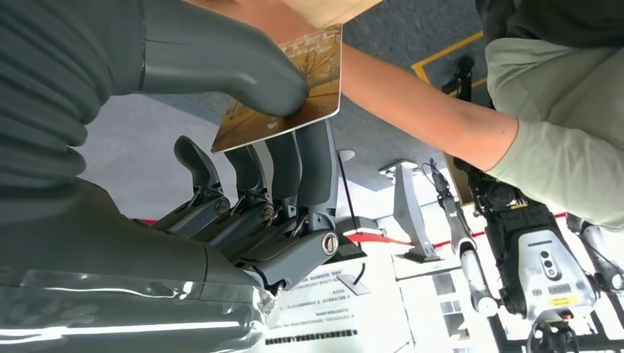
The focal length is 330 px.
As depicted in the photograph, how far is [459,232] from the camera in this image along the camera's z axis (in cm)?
130.1

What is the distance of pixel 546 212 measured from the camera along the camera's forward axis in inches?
44.84

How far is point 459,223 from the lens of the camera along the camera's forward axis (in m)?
1.320

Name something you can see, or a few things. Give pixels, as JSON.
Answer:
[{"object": "grey ribbed cover", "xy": [45, 81]}, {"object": "card", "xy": [324, 79]}]

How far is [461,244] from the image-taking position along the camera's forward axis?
1.276 m
